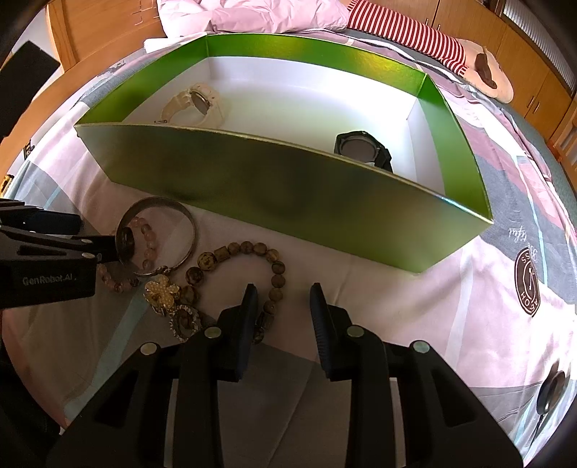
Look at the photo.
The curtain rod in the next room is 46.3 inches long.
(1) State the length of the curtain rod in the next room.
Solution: 46.3 inches
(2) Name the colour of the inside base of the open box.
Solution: White
(3) Can you see whether the gold flower brooch at pixel (162, 289) or the black watch at pixel (360, 148) is farther from the camera?
Solution: black watch
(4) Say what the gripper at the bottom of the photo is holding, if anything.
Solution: Its fingers are open and it isn't gripping anything, though one finger is right beside some beads.
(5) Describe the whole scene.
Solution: An open box with two watches inside sits on a patterned bedsheet, with beaded jewellery and a bangle lying in front of it. Black gripper fingers reach in from the bottom and the left. Wooden furniture, a pink cloth item and something with red and white stripes are in the background.
(6) Is the cream watch at pixel (194, 103) less than 120 millimetres away from where the picture was taken?
Solution: Nope
(7) How far into the scene is the green box at pixel (289, 186), counting from the camera (millimeters)?
Solution: 98
